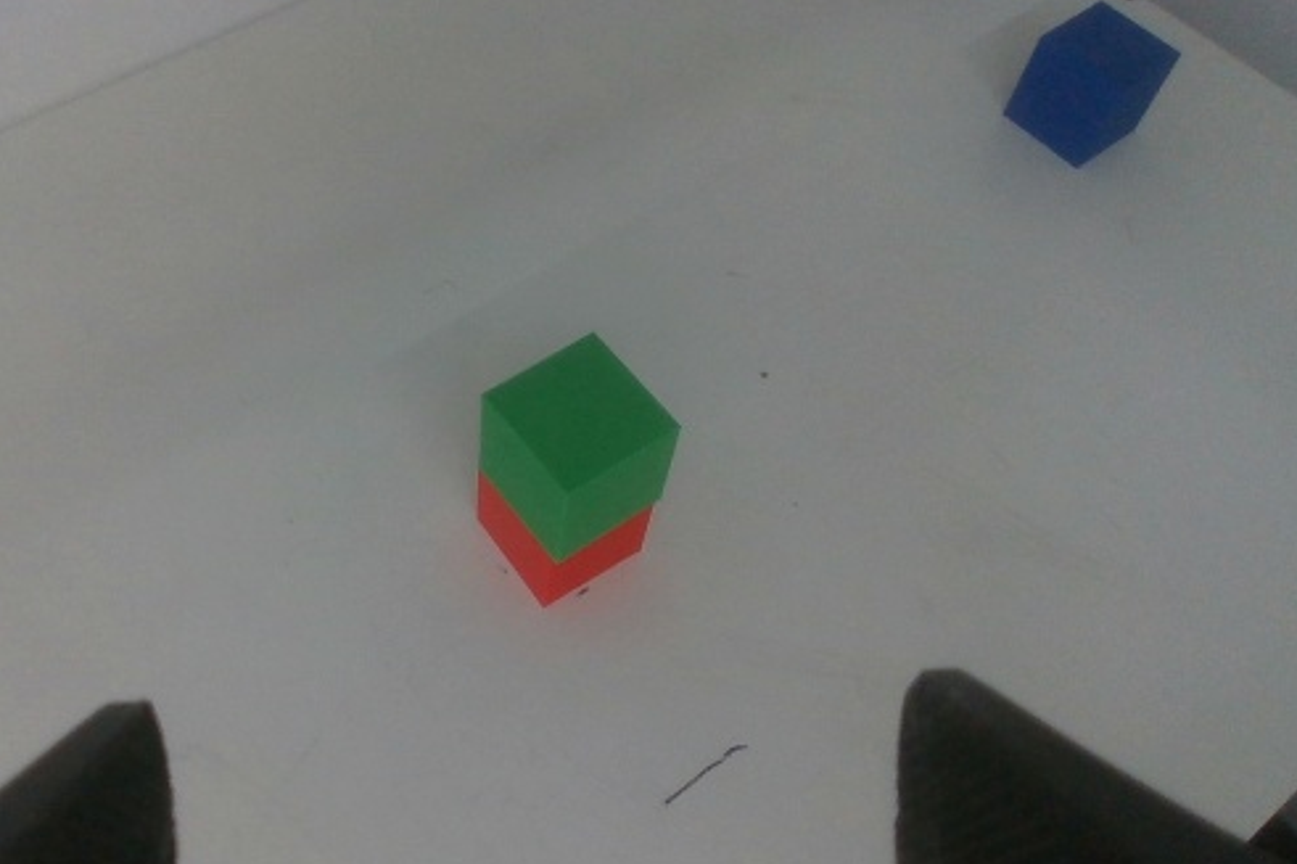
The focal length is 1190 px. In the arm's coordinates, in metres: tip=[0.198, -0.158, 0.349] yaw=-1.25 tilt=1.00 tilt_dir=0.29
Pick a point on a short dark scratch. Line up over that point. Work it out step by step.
Short dark scratch: pixel (703, 772)
Spot straight below the gripper: below the image
Offset right in the image ~ 0.075 m
Offset up in the image ~ 0.118 m
Image right, in the arm's axes = (cos(yaw), sin(yaw)) = (cos(-1.25), sin(-1.25)) = (0.315, -0.949)
Image up, in the arm's axes = (-sin(yaw), cos(yaw)) = (0.949, 0.315)
Move = offset right * image right + offset up * image up = 0.075 * (0.315, -0.949) + 0.118 * (0.949, 0.315) = (0.136, -0.034) m
Goal = tip + move = (0.198, -0.158) + (0.136, -0.034) = (0.334, -0.192) m
Distance to move = sqrt(0.136**2 + (-0.034)**2) = 0.140 m
Lined up to begin with (within 0.02 m)? 0.140 >= 0.02, so no
